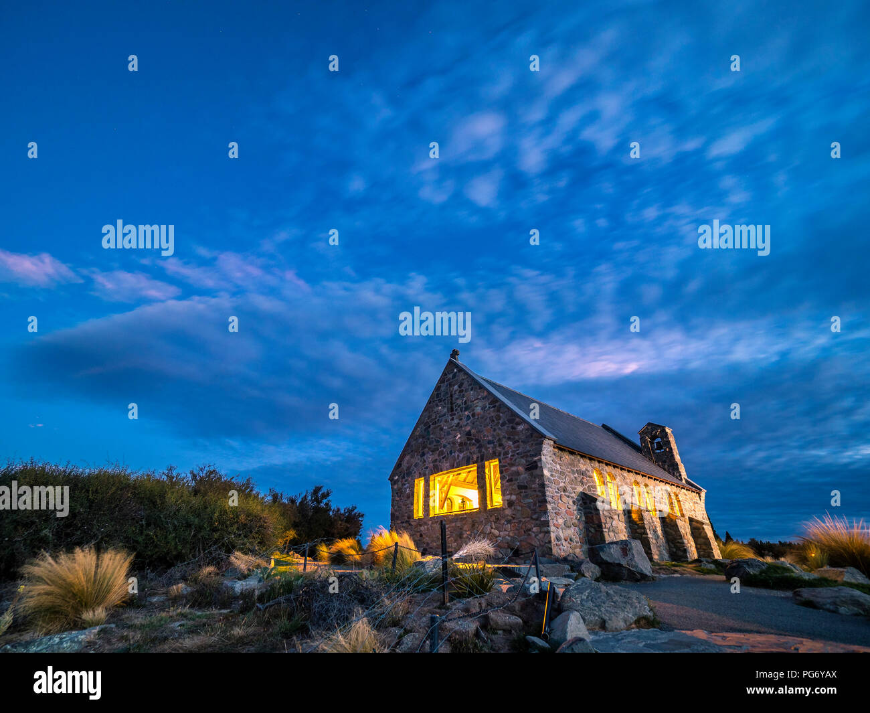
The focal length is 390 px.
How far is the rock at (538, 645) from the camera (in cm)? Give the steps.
Opposite edges: (528, 647), (551, 647)
Physical size ≈ 28.0 cm
Size in the image = 551 − 528 = 23 px
Distance from the camera = focal length × physical size ÷ size in the image = 390 × 28.0 ÷ 23 = 474.8 cm
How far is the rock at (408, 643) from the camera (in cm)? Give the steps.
Opposite edges: (396, 647), (421, 647)
Physical size ≈ 30.1 cm
Size in the image = 421 − 396 = 25 px
Distance from the camera = focal length × physical size ÷ size in the image = 390 × 30.1 ÷ 25 = 469.6 cm
